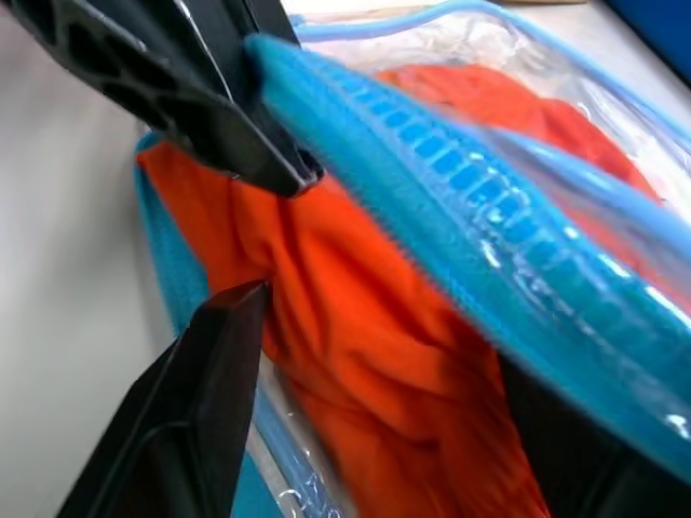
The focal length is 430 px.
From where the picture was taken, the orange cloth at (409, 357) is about 9 cm away.
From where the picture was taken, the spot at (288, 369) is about 10 cm away.
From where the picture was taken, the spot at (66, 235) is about 12 cm away.
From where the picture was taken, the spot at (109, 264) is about 12 cm away.
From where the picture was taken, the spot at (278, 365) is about 10 cm away.
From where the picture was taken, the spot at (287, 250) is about 10 cm away.
